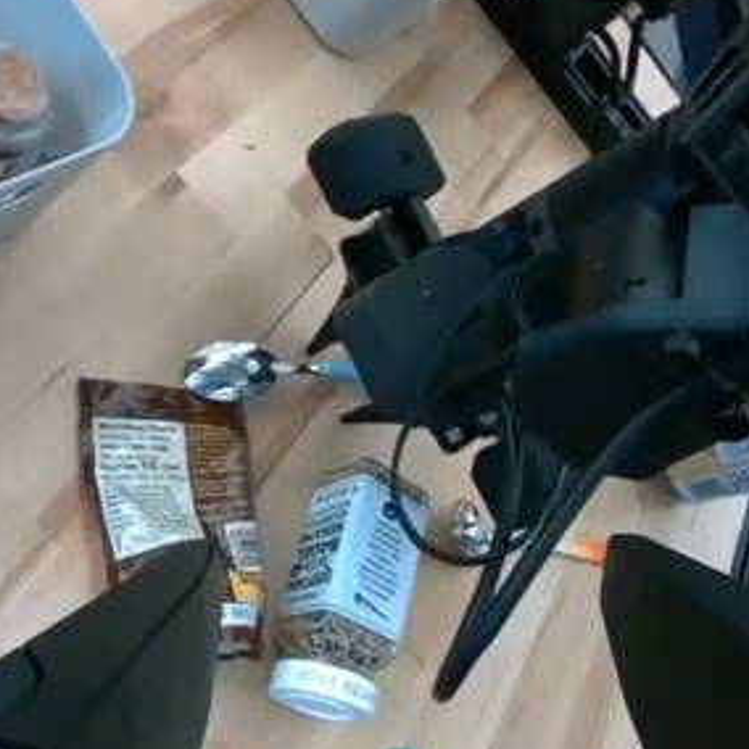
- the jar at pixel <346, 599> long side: 111 mm.
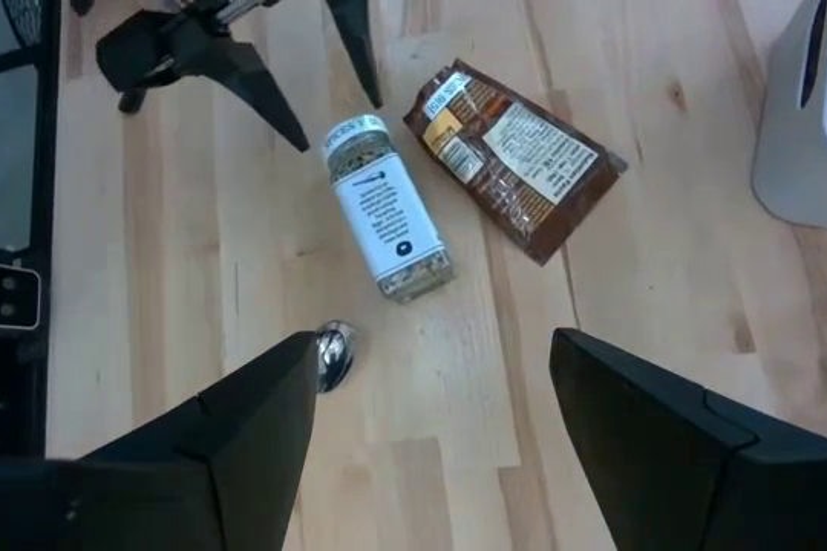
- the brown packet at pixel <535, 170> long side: 121 mm.
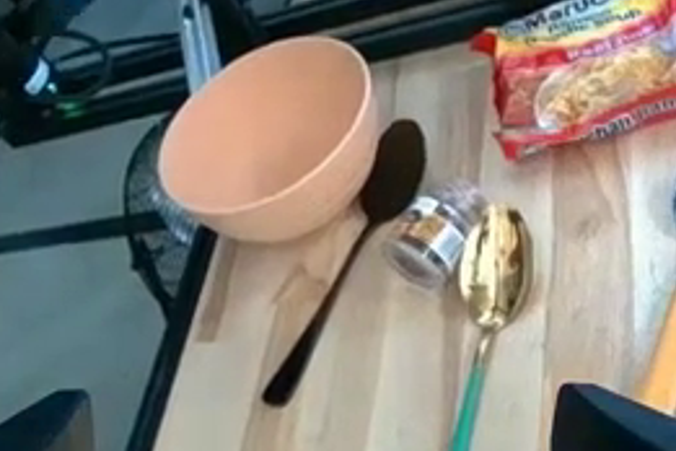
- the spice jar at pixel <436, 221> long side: 65 mm.
